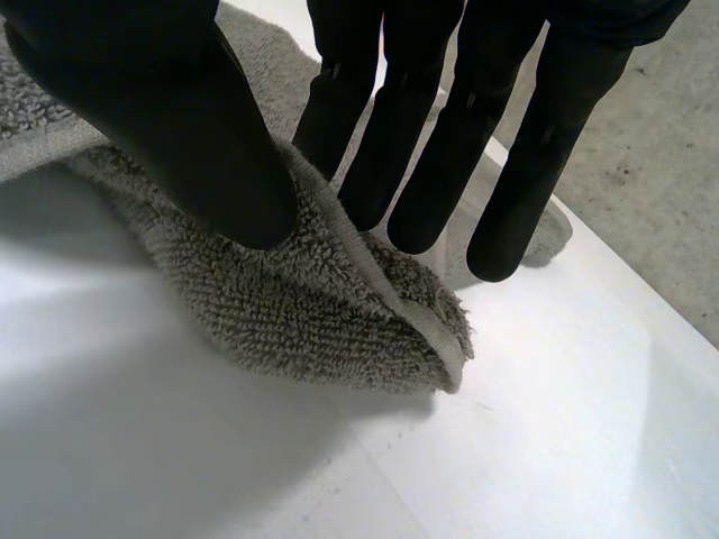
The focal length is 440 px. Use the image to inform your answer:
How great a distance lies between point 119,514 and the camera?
0.105 m

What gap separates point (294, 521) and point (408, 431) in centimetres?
5.2

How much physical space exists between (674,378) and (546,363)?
0.576ft

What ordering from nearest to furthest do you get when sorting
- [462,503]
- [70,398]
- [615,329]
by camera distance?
[70,398] → [462,503] → [615,329]

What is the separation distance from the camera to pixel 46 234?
14.0cm

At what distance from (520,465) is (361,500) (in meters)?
0.088

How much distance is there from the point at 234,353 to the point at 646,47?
0.600 meters

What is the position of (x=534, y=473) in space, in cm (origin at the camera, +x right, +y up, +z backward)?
(7.7, -9.0, -19.0)

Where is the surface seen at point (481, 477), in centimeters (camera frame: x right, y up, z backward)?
(4.9, -8.2, -17.0)

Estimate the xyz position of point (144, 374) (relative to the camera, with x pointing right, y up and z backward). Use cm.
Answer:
(-6.1, -3.2, -12.8)

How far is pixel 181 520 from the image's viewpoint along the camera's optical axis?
11.0 centimetres

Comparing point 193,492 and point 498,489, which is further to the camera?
point 498,489

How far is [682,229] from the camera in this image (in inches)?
20.65

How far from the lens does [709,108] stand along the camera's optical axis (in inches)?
19.26

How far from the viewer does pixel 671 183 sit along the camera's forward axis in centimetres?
52.3

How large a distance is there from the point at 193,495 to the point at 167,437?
0.017m

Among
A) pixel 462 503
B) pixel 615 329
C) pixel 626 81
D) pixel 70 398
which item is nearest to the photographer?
pixel 70 398

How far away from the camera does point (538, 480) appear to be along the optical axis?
0.189 meters

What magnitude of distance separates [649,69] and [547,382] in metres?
0.471

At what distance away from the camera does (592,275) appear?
1.369 feet

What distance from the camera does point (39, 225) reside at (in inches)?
5.53

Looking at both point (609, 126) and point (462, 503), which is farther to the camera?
point (609, 126)

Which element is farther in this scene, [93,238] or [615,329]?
[615,329]
